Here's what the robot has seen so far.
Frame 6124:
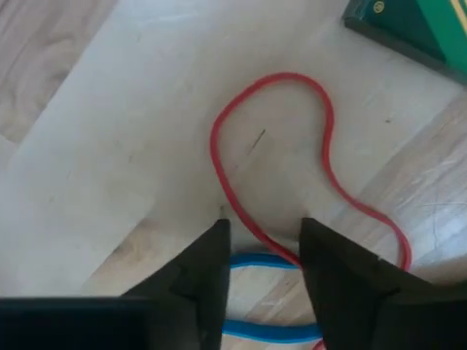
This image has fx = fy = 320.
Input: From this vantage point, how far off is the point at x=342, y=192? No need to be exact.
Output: 0.10 m.
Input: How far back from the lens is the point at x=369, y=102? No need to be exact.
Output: 0.09 m.
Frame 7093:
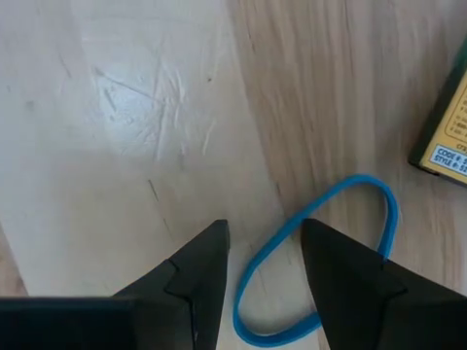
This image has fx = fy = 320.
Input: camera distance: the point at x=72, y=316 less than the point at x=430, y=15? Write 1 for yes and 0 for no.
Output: 1
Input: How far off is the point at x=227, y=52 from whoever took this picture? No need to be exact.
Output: 0.09 m.
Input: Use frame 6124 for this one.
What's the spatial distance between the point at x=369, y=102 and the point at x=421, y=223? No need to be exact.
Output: 0.05 m.
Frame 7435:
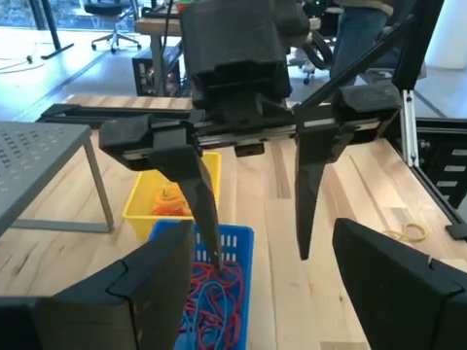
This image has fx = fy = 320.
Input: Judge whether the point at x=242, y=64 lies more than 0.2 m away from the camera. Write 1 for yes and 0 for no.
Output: 0
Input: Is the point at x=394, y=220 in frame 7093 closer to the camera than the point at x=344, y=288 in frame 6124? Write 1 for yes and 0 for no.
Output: 0
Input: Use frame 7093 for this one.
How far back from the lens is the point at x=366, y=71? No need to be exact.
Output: 0.09 m.
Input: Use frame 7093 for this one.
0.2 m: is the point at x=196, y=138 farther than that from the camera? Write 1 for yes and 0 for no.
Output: 0
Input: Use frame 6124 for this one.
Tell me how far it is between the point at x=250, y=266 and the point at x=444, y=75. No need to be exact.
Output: 0.08 m.
